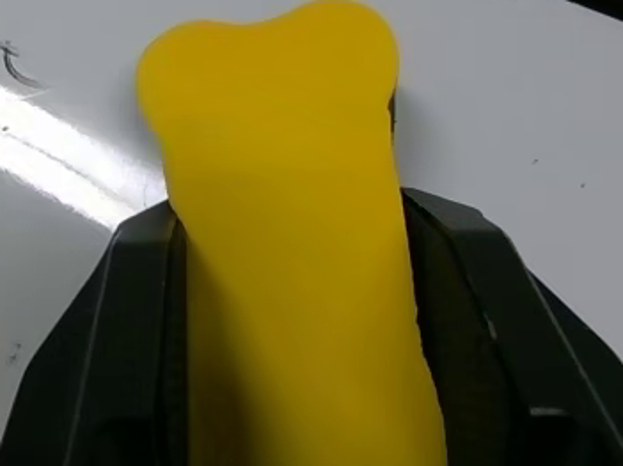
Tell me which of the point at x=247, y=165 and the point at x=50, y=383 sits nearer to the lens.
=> the point at x=50, y=383
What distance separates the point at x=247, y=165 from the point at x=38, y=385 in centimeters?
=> about 3.8 cm
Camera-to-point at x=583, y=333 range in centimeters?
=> about 7.4 cm
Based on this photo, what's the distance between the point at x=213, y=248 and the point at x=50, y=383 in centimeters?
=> about 2.8 cm
